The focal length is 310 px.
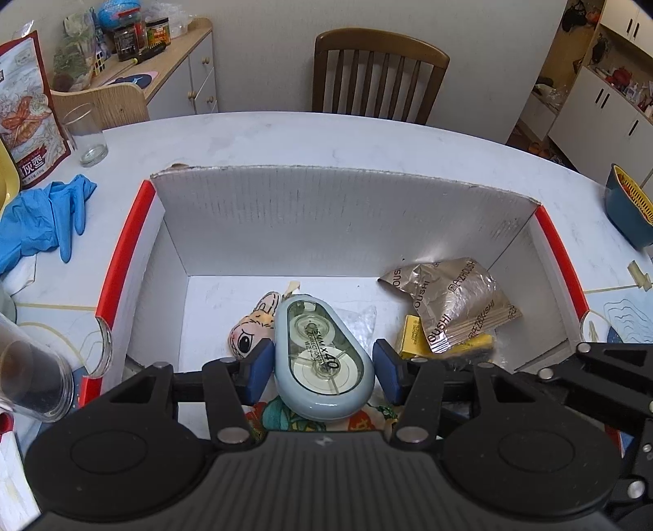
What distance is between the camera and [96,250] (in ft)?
0.814

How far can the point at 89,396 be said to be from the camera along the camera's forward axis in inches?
3.59

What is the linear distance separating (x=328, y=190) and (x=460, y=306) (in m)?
0.118

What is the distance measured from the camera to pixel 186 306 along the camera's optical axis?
0.229 metres

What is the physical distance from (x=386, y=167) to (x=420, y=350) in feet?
0.795

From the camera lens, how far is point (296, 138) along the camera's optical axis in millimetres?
369

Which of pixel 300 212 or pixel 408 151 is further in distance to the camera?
pixel 408 151

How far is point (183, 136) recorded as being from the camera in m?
0.356

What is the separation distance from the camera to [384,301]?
0.250m

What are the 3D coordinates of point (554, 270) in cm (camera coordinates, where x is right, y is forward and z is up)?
(16.4, 17.1, 0.1)

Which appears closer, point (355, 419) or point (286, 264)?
point (355, 419)

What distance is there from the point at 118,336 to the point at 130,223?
6.0 cm

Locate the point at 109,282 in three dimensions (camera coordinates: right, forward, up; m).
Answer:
(-0.101, 0.118, -0.005)

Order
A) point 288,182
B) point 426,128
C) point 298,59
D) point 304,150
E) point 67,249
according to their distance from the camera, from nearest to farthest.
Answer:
point 288,182 → point 67,249 → point 304,150 → point 426,128 → point 298,59

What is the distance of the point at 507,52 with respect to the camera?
788 millimetres

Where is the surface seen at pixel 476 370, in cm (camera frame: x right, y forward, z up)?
(5.2, 9.1, -3.3)

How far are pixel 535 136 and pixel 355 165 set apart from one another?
2787mm

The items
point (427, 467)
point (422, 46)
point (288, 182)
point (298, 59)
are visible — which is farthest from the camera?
point (298, 59)

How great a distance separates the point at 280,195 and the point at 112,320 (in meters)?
0.121

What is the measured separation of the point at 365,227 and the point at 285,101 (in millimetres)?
981

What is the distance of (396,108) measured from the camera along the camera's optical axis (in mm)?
984

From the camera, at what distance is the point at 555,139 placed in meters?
1.830

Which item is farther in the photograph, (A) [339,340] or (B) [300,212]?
(B) [300,212]
